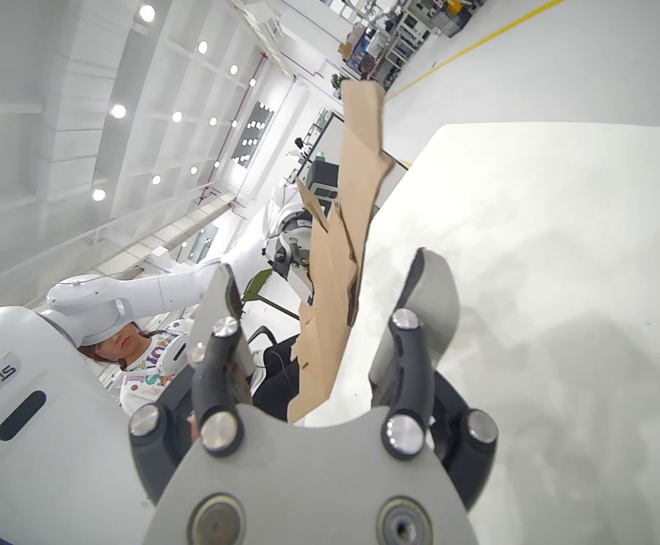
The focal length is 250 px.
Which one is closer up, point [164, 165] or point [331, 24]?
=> point [331, 24]
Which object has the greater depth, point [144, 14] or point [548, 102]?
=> point [144, 14]
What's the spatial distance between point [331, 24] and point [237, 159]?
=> 3.32 m
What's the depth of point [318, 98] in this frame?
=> 4.52 m
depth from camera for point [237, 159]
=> 5.74 m
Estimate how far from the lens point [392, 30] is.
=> 3.02 m
